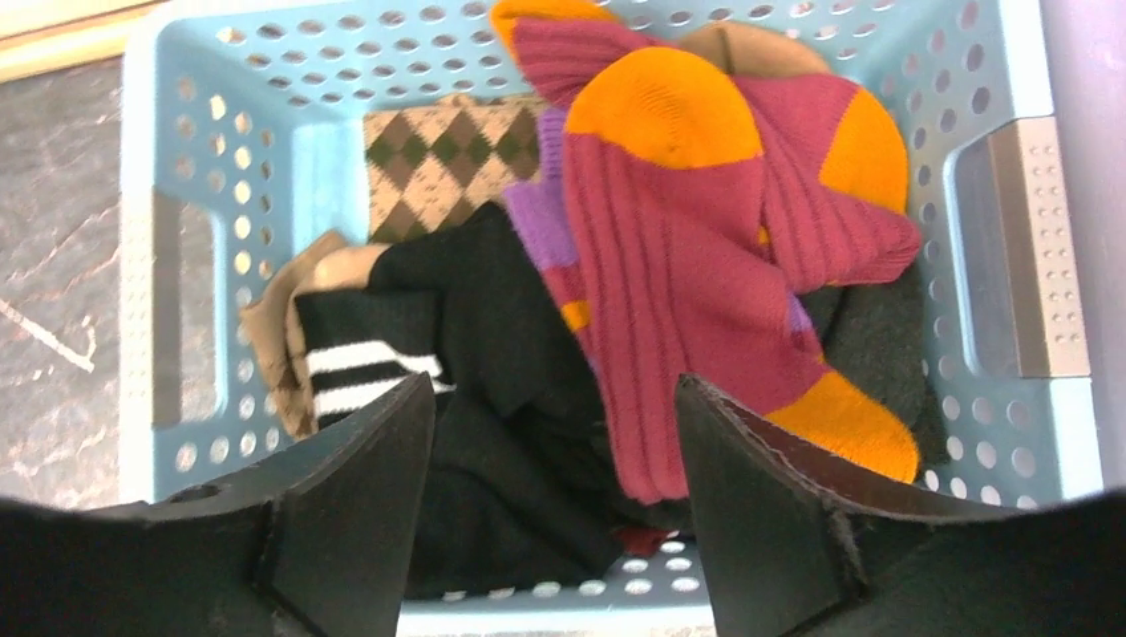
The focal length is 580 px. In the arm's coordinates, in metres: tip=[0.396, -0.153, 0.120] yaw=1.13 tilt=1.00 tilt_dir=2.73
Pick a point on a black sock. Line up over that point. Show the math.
Black sock: at (505, 398)
Going straight down, the gripper lands at: (563, 384)
Offset right in the picture ≈ -0.022 m
Offset up in the picture ≈ -0.005 m
Picture right, in the arm's axes = (cos(yaw), sin(yaw)) = (cos(1.13), sin(1.13)) = (0.427, 0.904)
Picture up, in the arm's axes = (-sin(yaw), cos(yaw)) = (-0.904, 0.427)
Move = offset right × picture right + offset up × picture up = -0.022 × (0.427, 0.904) + (-0.005) × (-0.904, 0.427) = (-0.005, -0.022) m
New position = tip + move = (0.396, -0.153) + (-0.005, -0.022) = (0.391, -0.175) m
Length of the move = √((-0.005)² + (-0.022)²) = 0.023 m
Lined up to begin with (within 0.02 m)? 0.023 ≥ 0.02, so no
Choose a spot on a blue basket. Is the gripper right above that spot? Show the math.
Blue basket: at (146, 266)
Going straight down, the gripper lands at: (563, 384)
Offset right in the picture ≈ -0.136 m
Offset up in the picture ≈ 0.040 m
Picture right, in the arm's axes = (cos(yaw), sin(yaw)) = (cos(1.13), sin(1.13)) = (0.427, 0.904)
Picture up, in the arm's axes = (-sin(yaw), cos(yaw)) = (-0.904, 0.427)
Move = offset right × picture right + offset up × picture up = -0.136 × (0.427, 0.904) + 0.040 × (-0.904, 0.427) = (-0.094, -0.106) m
New position = tip + move = (0.396, -0.153) + (-0.094, -0.106) = (0.302, -0.259) m
Length of the move = √((-0.094)² + (-0.106)²) = 0.142 m
Lined up (within 0.02 m)? 0.142 ≥ 0.02, so no
